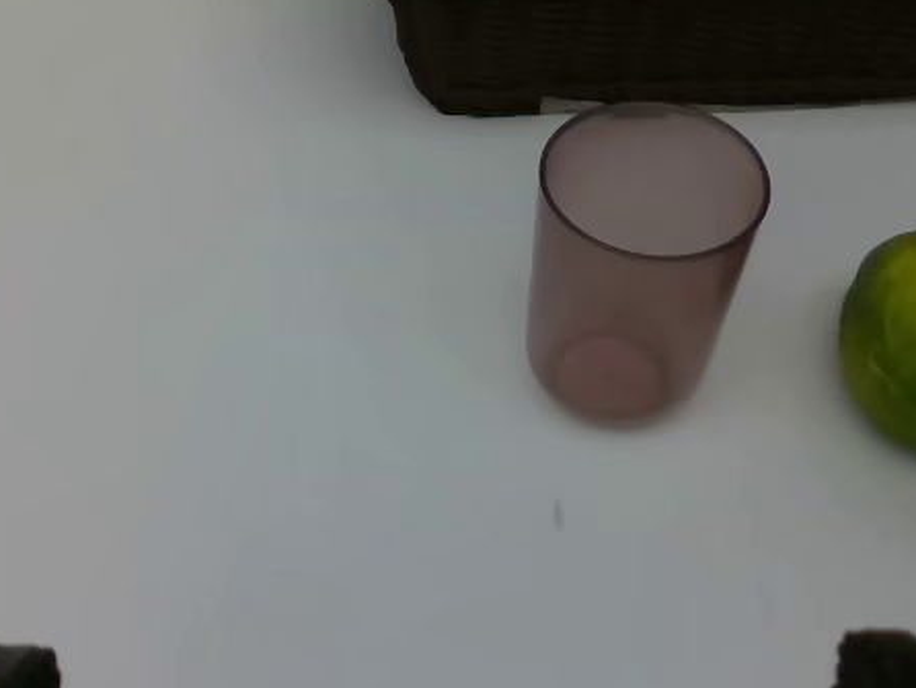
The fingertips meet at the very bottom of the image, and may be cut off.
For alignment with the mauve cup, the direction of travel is right.
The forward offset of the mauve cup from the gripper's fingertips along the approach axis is 28.2 cm.
